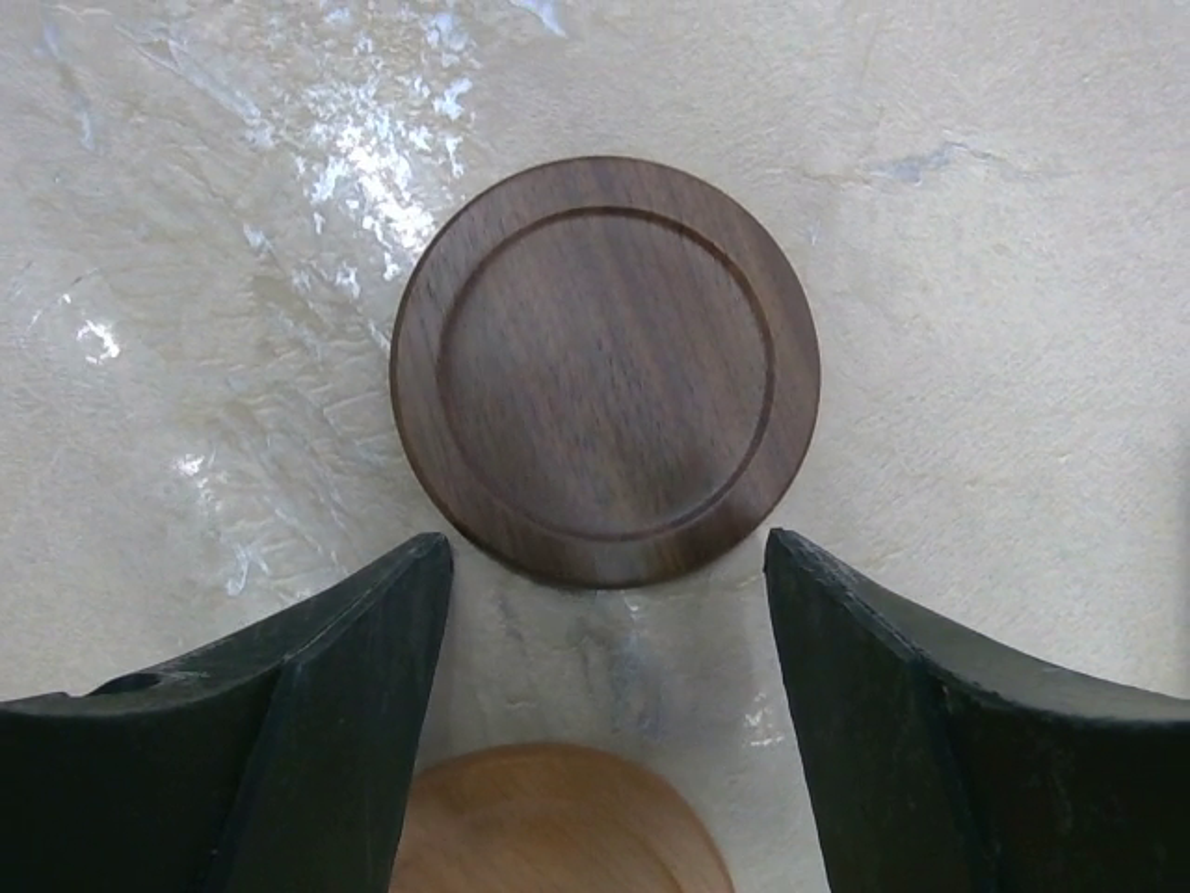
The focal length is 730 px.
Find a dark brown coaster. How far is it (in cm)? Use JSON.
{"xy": [605, 371], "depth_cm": 15.3}
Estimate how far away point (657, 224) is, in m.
0.155
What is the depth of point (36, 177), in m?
0.144
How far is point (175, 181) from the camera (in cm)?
14.7
